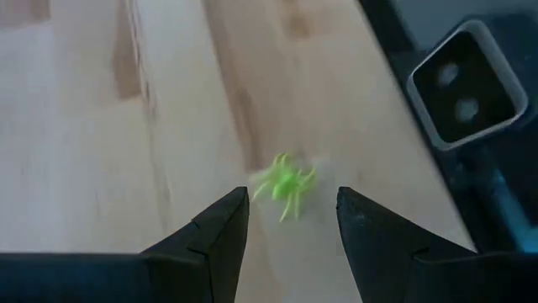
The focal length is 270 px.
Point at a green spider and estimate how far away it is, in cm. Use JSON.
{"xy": [284, 177], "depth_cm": 13.9}
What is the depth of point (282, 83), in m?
0.155
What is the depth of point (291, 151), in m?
0.143
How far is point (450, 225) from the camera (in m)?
0.135
